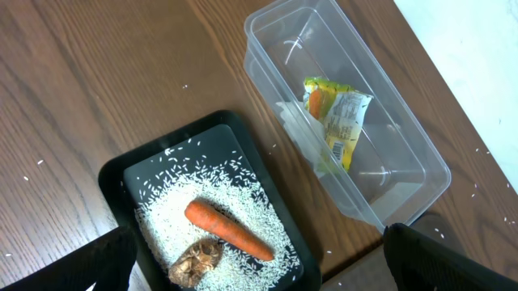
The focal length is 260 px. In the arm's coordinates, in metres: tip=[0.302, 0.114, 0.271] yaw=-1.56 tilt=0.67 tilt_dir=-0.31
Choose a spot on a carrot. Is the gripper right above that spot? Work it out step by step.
Carrot: at (202, 214)
Spot straight below the gripper: (210, 203)
Gap right in the image ≈ -0.010 m
Gap up in the image ≈ -0.013 m
Image right, in the arm's axes = (cos(yaw), sin(yaw)) = (cos(-1.56), sin(-1.56)) = (0.011, -1.000)
Image up, in the arm's axes = (-sin(yaw), cos(yaw)) = (1.000, 0.011)
Move = gap right × image right + gap up × image up = -0.010 × (0.011, -1.000) + (-0.013) × (1.000, 0.011) = (-0.013, 0.010) m
Target = tip + move = (0.302, 0.114) + (-0.013, 0.010) = (0.289, 0.124) m
Length of the move = √((-0.013)² + 0.010²) = 0.016 m
Lined up (within 0.02 m)? 0.016 < 0.02, so yes
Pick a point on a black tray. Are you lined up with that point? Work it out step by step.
Black tray: at (121, 200)
Spot straight below the gripper: (210, 203)
Gap right in the image ≈ -0.112 m
Gap up in the image ≈ 0.003 m
Image right, in the arm's axes = (cos(yaw), sin(yaw)) = (cos(-1.56), sin(-1.56)) = (0.011, -1.000)
Image up, in the arm's axes = (-sin(yaw), cos(yaw)) = (1.000, 0.011)
Move = gap right × image right + gap up × image up = -0.112 × (0.011, -1.000) + 0.003 × (1.000, 0.011) = (0.002, 0.112) m
Target = tip + move = (0.302, 0.114) + (0.002, 0.112) = (0.304, 0.226) m
Length of the move = √(0.002² + 0.112²) = 0.112 m
Lined up (within 0.02 m)? 0.112 ≥ 0.02, so no
